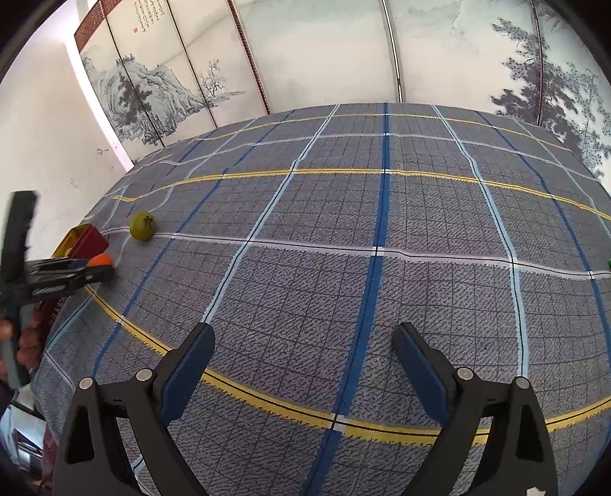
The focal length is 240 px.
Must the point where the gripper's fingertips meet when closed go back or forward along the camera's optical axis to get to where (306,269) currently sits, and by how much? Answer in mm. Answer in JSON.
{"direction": "forward", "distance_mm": 31}

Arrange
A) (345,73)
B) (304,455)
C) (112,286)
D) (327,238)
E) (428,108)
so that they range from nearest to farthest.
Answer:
(304,455) < (327,238) < (112,286) < (428,108) < (345,73)

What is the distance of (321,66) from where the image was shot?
592 mm

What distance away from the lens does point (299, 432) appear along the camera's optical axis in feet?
0.308

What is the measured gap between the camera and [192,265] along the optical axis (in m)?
0.193

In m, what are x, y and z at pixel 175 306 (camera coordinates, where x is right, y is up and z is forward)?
(-0.105, -0.038, 0.168)

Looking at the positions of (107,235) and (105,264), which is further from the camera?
(107,235)

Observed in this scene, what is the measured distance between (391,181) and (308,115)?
307 mm

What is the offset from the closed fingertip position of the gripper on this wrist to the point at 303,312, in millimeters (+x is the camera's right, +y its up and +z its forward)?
(-2, 5, 11)

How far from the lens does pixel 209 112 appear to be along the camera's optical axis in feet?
3.321

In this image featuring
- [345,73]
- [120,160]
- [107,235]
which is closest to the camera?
[107,235]

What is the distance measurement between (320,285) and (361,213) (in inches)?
2.92

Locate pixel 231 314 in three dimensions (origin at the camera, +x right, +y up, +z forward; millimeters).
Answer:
(-49, -37, 151)

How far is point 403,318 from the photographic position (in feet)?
0.397

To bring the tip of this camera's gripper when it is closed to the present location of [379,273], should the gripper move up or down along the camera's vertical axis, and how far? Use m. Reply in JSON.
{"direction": "up", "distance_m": 0.028}

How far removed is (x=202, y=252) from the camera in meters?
0.201

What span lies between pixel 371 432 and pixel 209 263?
17.2 cm

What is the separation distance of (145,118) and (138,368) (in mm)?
1658

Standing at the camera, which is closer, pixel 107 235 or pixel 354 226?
pixel 354 226

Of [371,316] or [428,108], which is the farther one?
[428,108]

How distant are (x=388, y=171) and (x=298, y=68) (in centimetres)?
70.2

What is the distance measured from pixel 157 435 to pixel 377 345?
0.109m

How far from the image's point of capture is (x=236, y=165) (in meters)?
0.315

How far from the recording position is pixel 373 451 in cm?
7.9

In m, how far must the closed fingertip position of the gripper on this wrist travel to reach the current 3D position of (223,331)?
0.057

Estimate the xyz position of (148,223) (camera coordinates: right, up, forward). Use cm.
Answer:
(-18.8, 4.3, 23.8)

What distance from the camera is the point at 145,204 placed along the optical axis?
329mm
